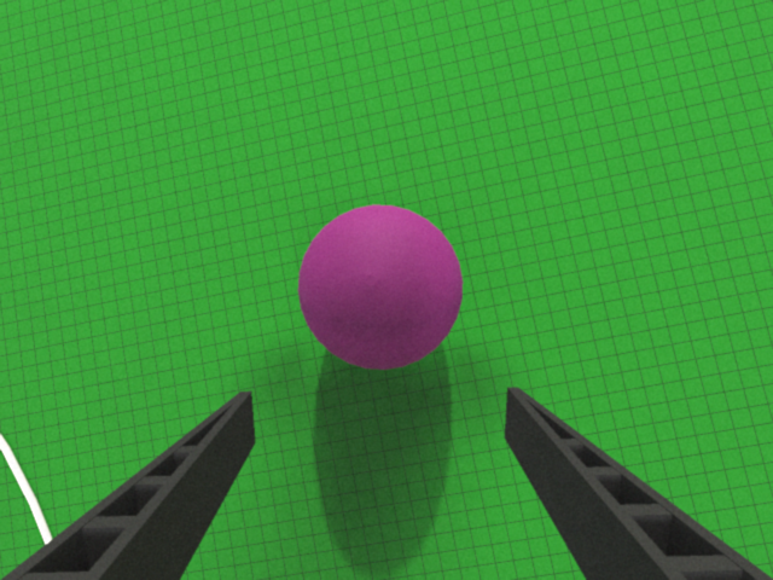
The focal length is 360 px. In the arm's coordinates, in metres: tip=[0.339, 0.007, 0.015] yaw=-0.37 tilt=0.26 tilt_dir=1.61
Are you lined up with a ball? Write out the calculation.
Ball: at (381, 286)
Going straight down, the gripper lands at: (394, 373)
Offset right in the image ≈ 0.000 m
Offset up in the image ≈ 0.040 m
Image right, in the arm's axes = (cos(yaw), sin(yaw)) = (cos(-0.37), sin(-0.37)) = (0.932, -0.362)
Image up, in the arm's axes = (-sin(yaw), cos(yaw)) = (0.362, 0.932)
Move = offset right × image right + offset up × image up = 0.000 × (0.932, -0.362) + 0.040 × (0.362, 0.932) = (0.014, 0.037) m
Target = tip + move = (0.339, 0.007) + (0.014, 0.037) = (0.353, 0.044) m
Distance to move = √(0.014² + 0.037²) = 0.040 m
Lined up (within 0.02 m)? 0.040 ≥ 0.02, so no
